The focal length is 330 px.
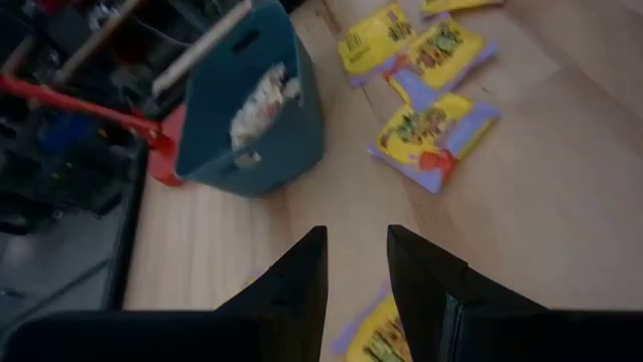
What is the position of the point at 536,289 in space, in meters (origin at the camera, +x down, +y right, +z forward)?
(0.059, 0.119, 0.180)

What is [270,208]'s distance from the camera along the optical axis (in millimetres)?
334

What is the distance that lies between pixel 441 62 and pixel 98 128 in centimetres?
242.8

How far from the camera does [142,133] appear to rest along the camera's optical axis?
446 millimetres

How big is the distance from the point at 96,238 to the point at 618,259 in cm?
314.5

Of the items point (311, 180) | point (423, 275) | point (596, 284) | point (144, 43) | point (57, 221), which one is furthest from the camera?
point (57, 221)

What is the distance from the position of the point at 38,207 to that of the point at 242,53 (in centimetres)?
380.7

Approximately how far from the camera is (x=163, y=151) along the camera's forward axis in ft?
1.562

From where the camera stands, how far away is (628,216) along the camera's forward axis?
171mm

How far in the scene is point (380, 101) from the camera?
0.311 metres

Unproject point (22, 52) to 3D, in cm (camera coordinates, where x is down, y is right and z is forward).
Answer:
(-112.7, -259.4, 278.1)

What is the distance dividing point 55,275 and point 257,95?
3.337 meters

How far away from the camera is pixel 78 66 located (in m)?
2.358

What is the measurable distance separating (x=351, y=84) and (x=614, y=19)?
21.1 cm

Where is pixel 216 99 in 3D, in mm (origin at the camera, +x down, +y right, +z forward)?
(-107, -135, 409)

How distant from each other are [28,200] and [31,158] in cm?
61.4

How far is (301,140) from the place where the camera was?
0.290 meters

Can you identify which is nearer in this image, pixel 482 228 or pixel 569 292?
pixel 569 292

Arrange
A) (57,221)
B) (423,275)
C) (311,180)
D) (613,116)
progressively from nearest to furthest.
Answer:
(423,275) < (613,116) < (311,180) < (57,221)

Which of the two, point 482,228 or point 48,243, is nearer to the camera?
point 482,228

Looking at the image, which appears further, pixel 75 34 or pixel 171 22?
pixel 171 22

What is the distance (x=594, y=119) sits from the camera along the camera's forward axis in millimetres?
200

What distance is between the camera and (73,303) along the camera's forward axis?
7.668 feet
